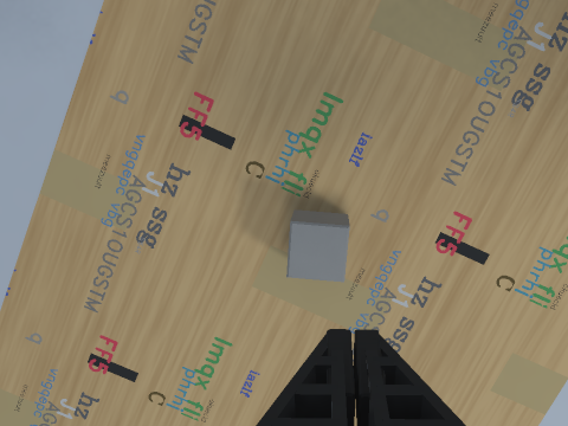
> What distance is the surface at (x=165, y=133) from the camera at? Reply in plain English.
The depth of the surface at (x=165, y=133) is 11.0 inches.
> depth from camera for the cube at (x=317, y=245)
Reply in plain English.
The camera depth at the cube at (x=317, y=245) is 10.0 inches.
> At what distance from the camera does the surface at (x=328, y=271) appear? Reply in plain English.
Along the camera's viewing axis, the surface at (x=328, y=271) is 10.1 inches out.
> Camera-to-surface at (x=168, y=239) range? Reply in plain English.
The surface at (x=168, y=239) appears at a camera distance of 11.6 inches.
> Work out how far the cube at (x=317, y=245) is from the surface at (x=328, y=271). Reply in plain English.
The distance from the cube at (x=317, y=245) to the surface at (x=328, y=271) is 0.6 inches.
